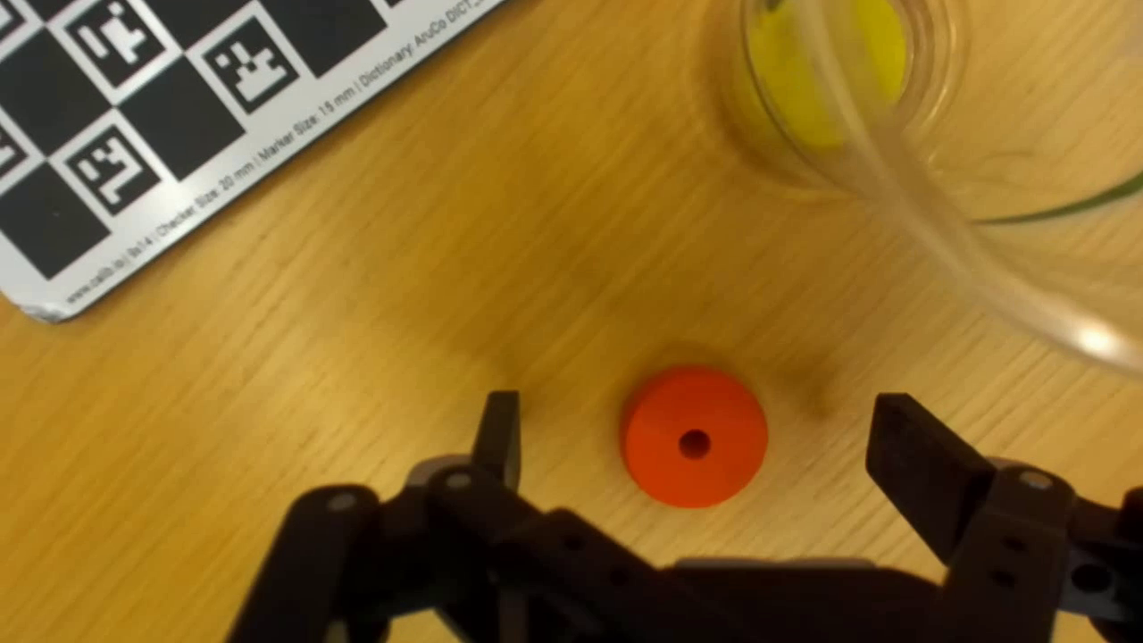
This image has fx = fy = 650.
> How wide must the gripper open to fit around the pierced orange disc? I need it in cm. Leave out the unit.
3.7
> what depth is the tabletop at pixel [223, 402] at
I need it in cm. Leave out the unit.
16.9
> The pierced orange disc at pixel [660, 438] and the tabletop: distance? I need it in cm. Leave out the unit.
11.2
